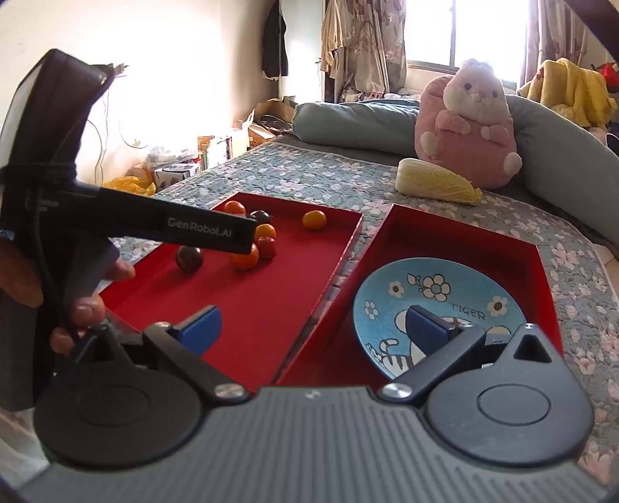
In this image, which is closer: the point at 157,265 or the point at 220,79? Reply in plain English. The point at 157,265 sits closer.
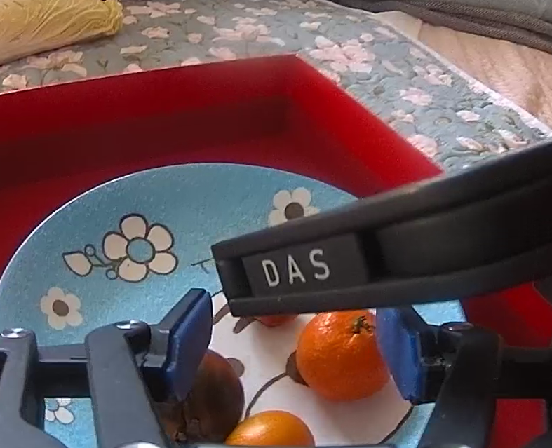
In this image, which is closer: the point at 186,183 or the point at 350,345? Reply in plain English. The point at 350,345 sits closer.
